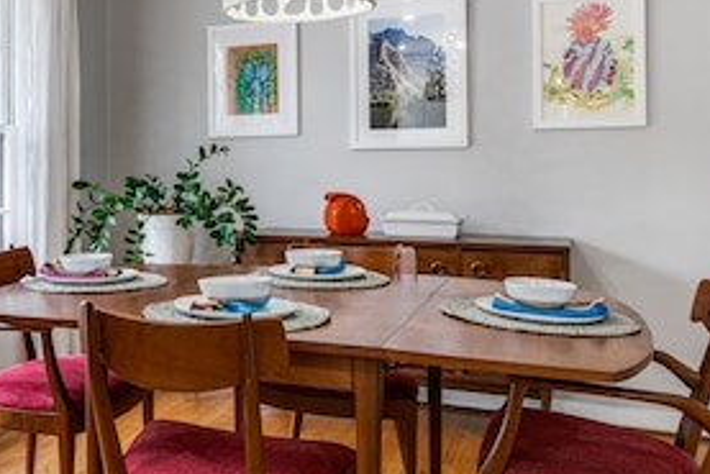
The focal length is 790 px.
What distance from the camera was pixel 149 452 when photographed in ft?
5.90

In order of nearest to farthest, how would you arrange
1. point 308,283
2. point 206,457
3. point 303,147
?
point 206,457, point 308,283, point 303,147

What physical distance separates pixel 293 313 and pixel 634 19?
2.45m

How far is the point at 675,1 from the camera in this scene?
3.59 m

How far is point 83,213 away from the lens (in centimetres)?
389

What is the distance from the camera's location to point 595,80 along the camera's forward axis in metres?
3.67

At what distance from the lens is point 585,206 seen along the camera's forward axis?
12.3 feet

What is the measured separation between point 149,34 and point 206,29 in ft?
1.12

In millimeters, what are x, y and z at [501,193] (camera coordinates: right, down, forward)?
(626, -212, 3822)

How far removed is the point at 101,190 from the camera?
3.97 m

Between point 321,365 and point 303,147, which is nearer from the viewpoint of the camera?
point 321,365

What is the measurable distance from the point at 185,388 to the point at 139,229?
97.8 inches

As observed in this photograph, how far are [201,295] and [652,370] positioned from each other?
2432 millimetres

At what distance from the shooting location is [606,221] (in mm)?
3733

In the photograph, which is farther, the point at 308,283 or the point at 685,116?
the point at 685,116

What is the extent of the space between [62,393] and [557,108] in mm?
2589

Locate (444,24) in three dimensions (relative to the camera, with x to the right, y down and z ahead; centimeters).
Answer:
(40, -100, 379)

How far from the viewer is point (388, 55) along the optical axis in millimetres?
3853

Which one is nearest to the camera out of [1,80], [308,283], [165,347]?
[165,347]

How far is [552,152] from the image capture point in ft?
12.3

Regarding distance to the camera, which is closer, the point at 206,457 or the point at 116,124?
the point at 206,457

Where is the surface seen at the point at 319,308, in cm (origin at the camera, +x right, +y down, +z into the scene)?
(-10, 17, 194)

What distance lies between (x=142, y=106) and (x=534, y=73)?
1.99 metres
